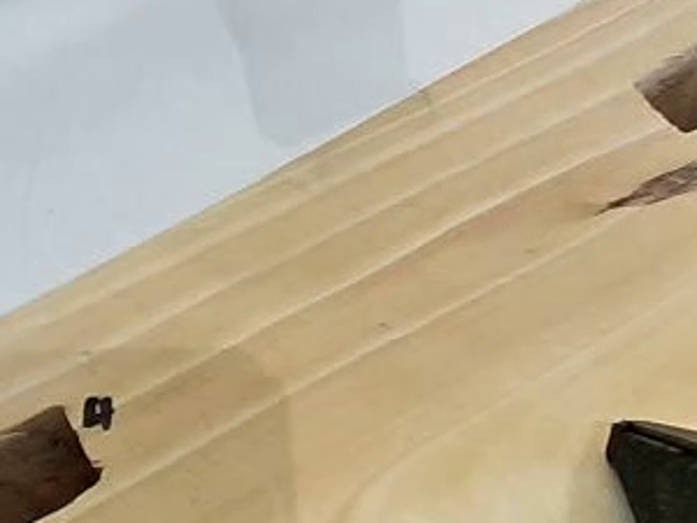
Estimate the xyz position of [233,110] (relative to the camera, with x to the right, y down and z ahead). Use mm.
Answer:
(-25, -32, 160)

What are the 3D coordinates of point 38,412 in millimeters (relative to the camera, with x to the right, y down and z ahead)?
(-46, 22, 99)

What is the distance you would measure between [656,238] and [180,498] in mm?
83

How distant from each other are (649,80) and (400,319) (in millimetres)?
63

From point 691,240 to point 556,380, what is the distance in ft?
0.106

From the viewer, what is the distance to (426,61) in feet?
0.552

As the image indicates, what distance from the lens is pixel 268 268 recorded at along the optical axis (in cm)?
11.6

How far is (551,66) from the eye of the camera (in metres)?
0.140

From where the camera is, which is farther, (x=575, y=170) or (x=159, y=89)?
(x=159, y=89)

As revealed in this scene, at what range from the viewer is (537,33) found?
144 millimetres

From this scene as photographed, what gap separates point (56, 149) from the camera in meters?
0.154

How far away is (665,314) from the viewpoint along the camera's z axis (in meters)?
0.112

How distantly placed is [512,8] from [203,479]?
0.426ft

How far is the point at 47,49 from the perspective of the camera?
6.64 inches

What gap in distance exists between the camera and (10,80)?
6.45 inches

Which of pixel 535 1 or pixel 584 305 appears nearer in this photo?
pixel 584 305

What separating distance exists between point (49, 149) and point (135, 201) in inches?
0.97

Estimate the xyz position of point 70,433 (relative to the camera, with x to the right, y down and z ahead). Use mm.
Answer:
(-41, 25, 98)

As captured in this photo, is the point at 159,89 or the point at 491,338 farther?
the point at 159,89

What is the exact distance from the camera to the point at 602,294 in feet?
0.374

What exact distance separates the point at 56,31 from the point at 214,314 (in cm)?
9.9
